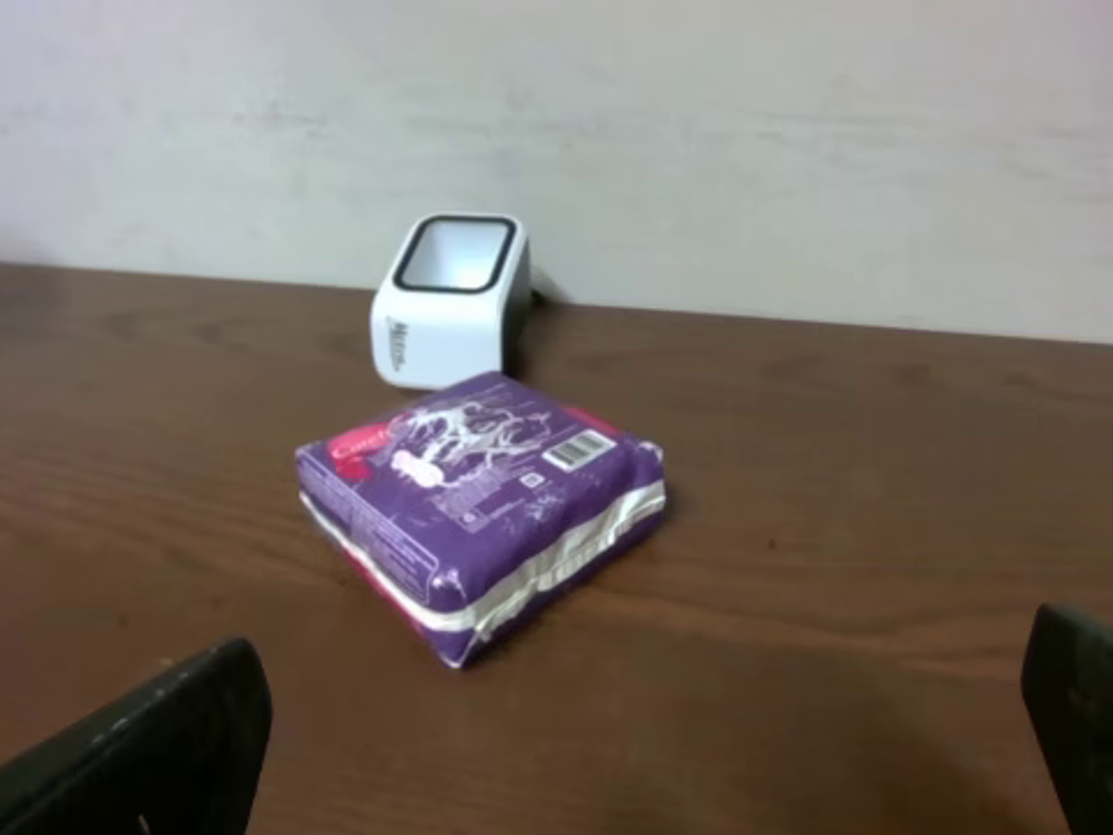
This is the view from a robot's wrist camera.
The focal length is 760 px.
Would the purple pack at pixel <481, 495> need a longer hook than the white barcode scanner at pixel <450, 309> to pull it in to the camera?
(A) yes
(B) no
(B)
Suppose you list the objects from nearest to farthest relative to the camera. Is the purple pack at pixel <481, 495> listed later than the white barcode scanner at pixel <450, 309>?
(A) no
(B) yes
(A)
